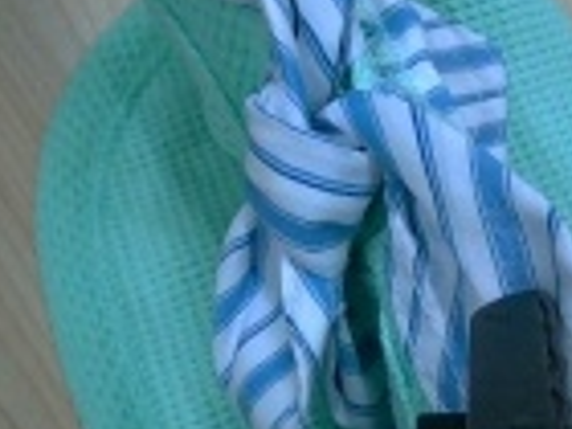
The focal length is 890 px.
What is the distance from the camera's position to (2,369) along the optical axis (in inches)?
7.07

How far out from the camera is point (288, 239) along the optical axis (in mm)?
104

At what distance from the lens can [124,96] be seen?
0.204 meters

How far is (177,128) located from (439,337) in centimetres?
11.5

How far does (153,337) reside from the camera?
178 mm

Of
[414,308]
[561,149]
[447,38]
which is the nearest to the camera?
[414,308]

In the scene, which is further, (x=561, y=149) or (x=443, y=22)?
(x=561, y=149)

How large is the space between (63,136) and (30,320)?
0.040m

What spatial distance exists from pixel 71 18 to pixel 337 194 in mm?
132

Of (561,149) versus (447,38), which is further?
(561,149)

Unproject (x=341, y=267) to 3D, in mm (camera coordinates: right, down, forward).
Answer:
(7, 6, 104)

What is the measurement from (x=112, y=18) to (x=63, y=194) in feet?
0.149

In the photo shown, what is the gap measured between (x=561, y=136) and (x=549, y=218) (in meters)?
0.090

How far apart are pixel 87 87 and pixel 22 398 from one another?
0.067 m

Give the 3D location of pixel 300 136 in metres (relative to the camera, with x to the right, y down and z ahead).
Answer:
(0.002, -0.008, 0.101)

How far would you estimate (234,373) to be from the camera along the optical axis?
0.360 feet

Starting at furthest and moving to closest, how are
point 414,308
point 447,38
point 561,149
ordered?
1. point 561,149
2. point 447,38
3. point 414,308

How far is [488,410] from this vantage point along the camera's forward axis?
74 millimetres

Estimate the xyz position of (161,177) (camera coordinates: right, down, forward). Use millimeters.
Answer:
(-24, -7, 195)

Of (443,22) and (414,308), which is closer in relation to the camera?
(414,308)

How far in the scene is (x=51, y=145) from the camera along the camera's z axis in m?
0.200

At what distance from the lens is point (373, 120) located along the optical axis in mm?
98

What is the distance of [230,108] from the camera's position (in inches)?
5.45
